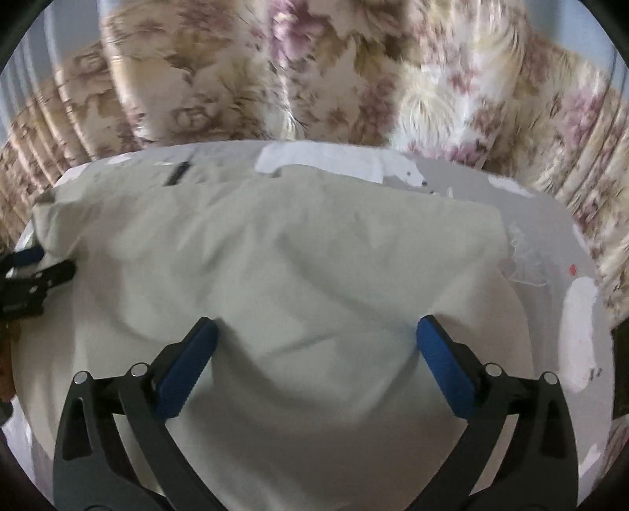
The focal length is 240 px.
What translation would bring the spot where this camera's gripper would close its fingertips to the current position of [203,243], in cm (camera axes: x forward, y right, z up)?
(0.2, -6.6, 4.1)

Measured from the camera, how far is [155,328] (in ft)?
0.35

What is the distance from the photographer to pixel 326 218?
0.14 m

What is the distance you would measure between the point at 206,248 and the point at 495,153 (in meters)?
0.51

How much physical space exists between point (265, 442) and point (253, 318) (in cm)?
6.0

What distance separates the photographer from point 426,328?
98mm

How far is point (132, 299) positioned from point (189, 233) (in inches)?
2.26

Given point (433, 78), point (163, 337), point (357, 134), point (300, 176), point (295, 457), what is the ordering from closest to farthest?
point (295, 457)
point (163, 337)
point (300, 176)
point (433, 78)
point (357, 134)

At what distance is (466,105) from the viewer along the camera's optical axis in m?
0.24

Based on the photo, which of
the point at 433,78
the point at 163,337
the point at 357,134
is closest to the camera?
the point at 163,337

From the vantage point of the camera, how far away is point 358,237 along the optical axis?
131 mm

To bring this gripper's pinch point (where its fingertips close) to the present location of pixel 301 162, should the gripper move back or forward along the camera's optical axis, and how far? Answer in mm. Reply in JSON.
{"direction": "forward", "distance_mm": 108}

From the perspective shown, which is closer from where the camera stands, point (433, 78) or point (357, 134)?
point (433, 78)

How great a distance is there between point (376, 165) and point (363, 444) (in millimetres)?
236

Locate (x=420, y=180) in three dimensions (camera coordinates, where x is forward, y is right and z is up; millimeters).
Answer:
(222, 107, 72)

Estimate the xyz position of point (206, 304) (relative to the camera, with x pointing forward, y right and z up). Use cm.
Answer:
(11.6, -5.6, -2.8)

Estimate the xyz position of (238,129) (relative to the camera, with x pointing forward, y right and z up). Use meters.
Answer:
(0.395, -0.142, 0.225)

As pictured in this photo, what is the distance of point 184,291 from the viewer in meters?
0.12

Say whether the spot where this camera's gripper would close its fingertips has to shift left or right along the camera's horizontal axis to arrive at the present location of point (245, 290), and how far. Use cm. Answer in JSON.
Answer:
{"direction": "left", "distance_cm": 3.6}

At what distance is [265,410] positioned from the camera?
8.9cm

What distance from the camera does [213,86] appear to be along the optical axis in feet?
0.99

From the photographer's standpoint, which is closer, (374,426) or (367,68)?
(374,426)

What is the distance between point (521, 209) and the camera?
201 millimetres

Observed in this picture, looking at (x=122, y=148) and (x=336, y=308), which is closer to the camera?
(x=336, y=308)

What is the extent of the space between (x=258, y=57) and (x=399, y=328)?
387 millimetres

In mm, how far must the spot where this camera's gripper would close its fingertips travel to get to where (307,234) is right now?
46

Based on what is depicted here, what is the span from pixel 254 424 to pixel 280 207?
11.6cm
